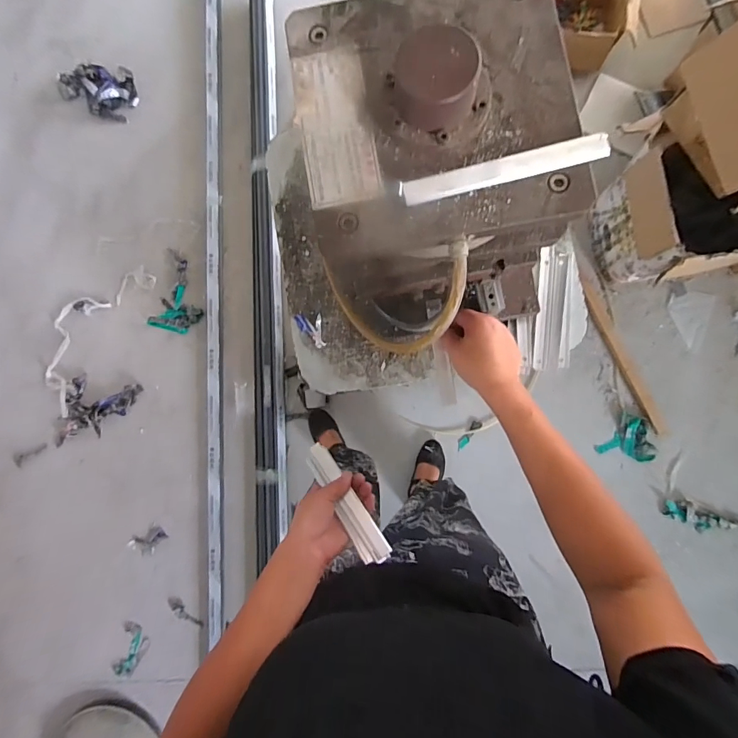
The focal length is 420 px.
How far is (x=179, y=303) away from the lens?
4.988 feet

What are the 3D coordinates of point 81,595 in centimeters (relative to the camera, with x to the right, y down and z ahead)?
(-105.3, 83.0, 152.4)

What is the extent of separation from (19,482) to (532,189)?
6.446 ft

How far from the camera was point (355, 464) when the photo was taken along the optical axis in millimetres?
1223

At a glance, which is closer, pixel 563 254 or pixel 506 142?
pixel 506 142

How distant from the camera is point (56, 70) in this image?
62.43 inches

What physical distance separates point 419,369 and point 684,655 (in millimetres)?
395

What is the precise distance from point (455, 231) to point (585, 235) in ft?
4.716

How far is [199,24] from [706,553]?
258.7 cm

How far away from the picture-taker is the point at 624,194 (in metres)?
1.294

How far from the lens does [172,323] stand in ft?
5.012

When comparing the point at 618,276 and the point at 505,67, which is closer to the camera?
the point at 505,67

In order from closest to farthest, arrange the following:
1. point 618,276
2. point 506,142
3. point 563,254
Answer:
point 506,142
point 563,254
point 618,276

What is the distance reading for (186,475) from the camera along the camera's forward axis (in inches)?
60.02

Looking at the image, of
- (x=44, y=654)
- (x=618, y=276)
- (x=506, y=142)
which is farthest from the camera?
(x=44, y=654)

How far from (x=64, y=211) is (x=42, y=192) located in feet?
0.354

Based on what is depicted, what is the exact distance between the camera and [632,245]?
4.205 feet

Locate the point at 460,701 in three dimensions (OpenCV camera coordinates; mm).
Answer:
(67, 244, 306)

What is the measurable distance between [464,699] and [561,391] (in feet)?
4.187

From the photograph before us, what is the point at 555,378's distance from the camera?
1.438 meters

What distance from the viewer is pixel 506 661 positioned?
311 millimetres

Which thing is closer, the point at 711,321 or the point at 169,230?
the point at 711,321

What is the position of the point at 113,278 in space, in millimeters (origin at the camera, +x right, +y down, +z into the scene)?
(-965, -340, 1573)
